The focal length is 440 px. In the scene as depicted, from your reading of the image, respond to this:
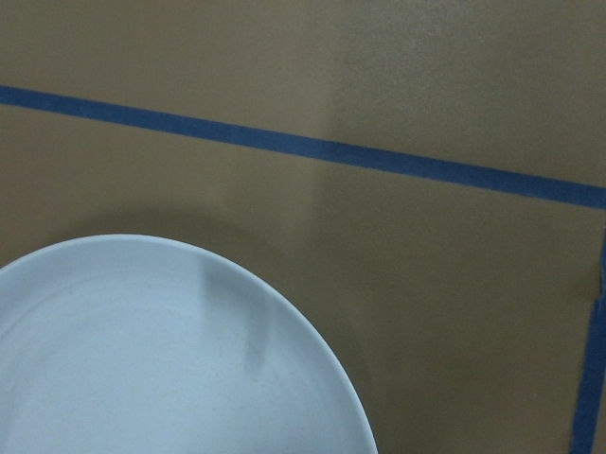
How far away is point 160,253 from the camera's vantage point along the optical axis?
0.194 m

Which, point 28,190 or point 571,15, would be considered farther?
point 28,190

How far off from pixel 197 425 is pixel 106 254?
9.0cm

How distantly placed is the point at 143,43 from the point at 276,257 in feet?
0.437

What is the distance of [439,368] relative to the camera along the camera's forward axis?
203mm

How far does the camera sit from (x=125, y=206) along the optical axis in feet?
0.744

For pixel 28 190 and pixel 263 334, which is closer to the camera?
pixel 263 334

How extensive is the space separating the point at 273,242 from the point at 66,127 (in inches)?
5.02

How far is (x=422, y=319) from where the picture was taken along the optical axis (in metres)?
0.206

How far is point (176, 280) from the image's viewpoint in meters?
0.201

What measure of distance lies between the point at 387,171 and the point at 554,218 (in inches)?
3.10

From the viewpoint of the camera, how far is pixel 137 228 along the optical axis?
0.740 feet

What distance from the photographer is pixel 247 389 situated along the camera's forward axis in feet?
0.663

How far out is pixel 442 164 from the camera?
208 millimetres

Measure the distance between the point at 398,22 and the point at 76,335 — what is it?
0.220 metres

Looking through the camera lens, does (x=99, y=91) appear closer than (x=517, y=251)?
No

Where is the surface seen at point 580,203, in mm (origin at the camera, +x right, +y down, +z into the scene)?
(127, -10, 200)

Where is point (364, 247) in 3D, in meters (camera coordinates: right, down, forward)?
(0.029, 0.010, 0.211)

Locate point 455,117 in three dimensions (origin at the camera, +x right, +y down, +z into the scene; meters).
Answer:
(0.072, -0.052, 0.209)

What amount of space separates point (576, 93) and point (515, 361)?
12.8cm

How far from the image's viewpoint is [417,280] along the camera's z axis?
20.7 cm
